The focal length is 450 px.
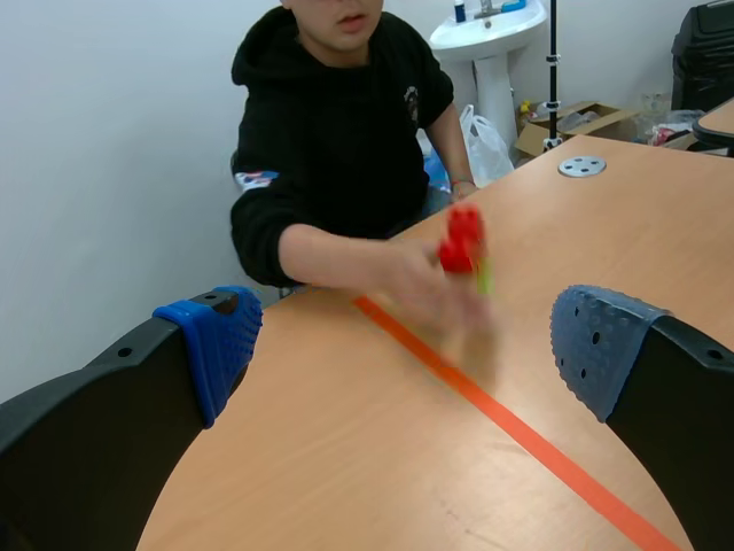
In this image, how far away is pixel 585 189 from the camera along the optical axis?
711 mm

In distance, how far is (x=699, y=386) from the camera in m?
0.08

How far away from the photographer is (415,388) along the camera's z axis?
1.551 ft

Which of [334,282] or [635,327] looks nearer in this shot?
[635,327]

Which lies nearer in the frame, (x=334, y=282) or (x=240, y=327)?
(x=240, y=327)

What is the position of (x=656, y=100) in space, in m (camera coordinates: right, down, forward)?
(1.542, -0.992, 2.404)

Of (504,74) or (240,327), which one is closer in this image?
(240,327)

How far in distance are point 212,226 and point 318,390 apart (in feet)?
2.13

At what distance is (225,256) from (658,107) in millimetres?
2490

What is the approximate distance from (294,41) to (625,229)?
582 millimetres

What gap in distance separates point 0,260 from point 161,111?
391 millimetres

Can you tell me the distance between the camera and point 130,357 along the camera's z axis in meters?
0.08

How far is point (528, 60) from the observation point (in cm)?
247.7

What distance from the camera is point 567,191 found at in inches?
28.44

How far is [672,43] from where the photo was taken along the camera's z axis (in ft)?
7.66

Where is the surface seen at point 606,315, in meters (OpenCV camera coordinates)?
(0.052, 0.007, 0.099)

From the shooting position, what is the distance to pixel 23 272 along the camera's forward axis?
79.4cm

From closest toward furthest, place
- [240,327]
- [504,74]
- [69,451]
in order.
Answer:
[69,451], [240,327], [504,74]

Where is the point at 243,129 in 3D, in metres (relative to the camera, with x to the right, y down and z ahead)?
(-0.212, -0.259, 0.750)

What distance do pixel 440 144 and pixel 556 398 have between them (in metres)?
0.72

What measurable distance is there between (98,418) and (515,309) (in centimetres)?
51.0

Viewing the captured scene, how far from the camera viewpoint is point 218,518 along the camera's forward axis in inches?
16.04

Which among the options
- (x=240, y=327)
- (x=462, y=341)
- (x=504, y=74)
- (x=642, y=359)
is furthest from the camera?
(x=504, y=74)
